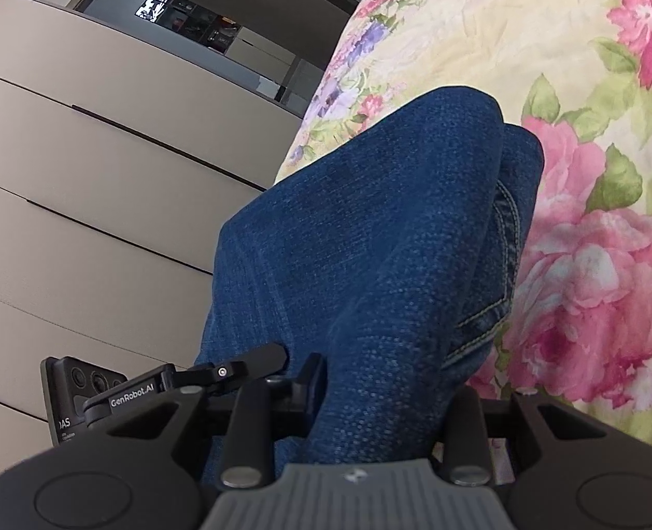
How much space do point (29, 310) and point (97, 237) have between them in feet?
1.515

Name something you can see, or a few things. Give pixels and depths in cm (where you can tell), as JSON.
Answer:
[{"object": "pants", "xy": [387, 246]}, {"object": "bedspread", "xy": [647, 183], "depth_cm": 17.6}]

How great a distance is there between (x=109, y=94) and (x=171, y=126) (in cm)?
31.5

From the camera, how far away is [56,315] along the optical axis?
1377mm

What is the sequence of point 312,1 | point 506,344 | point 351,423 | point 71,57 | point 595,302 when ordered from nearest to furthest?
point 351,423, point 595,302, point 506,344, point 71,57, point 312,1

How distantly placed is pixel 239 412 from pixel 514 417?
0.063 m

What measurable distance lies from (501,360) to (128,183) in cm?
155.5

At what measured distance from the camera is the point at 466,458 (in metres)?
0.062

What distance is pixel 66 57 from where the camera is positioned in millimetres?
1174

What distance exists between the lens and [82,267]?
1413 mm

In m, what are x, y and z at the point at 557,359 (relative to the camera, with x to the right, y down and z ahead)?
(0.139, 0.057, 0.201)

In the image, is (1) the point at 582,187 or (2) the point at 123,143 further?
(2) the point at 123,143

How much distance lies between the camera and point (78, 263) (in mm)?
1402

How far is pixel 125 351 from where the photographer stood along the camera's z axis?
1.533 meters

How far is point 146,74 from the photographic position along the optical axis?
1.357 meters

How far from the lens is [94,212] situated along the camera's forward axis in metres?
1.378

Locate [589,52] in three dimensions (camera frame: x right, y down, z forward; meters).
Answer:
(0.215, -0.180, 0.233)

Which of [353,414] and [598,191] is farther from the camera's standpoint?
[598,191]
